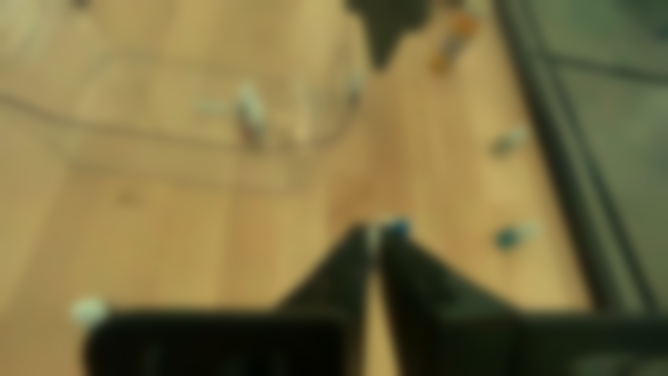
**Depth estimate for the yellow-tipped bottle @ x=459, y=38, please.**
Seen from the camera, the yellow-tipped bottle @ x=459, y=38 lies at a depth of 416 mm.

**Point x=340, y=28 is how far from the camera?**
The photo places point x=340, y=28 at a depth of 451 mm.

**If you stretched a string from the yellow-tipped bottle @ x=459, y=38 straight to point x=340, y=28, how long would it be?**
In the real scene, the yellow-tipped bottle @ x=459, y=38 and point x=340, y=28 are separated by 152 mm, point to point.

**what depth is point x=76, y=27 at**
The camera is separated from point x=76, y=27 by 352 mm.

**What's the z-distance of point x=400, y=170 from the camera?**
The z-distance from the camera to point x=400, y=170 is 367 mm.

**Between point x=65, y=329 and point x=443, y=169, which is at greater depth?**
Measured from the camera, the farther of point x=65, y=329 and point x=443, y=169 is point x=443, y=169.

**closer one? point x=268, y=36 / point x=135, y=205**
Between point x=268, y=36 and point x=135, y=205, the one more in the foreground is point x=135, y=205.

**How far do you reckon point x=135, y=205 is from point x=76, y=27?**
From point x=135, y=205 to point x=76, y=27 it is 220 mm.

